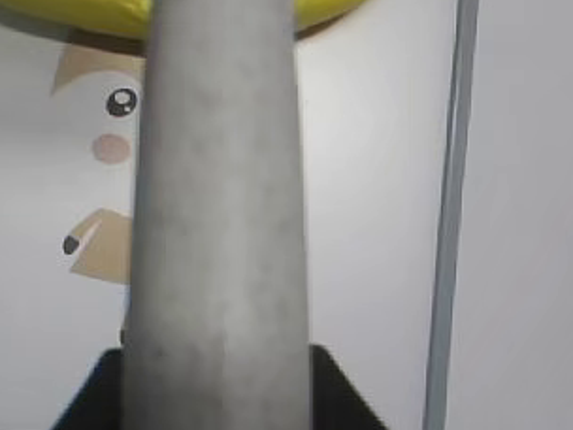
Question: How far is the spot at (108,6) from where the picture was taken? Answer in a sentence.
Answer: Its depth is about 0.304 m.

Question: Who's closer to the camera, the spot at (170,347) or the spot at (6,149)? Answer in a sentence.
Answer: The spot at (170,347) is nearer.

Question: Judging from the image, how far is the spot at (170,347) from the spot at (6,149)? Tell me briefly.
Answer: Looks like 0.256 m.

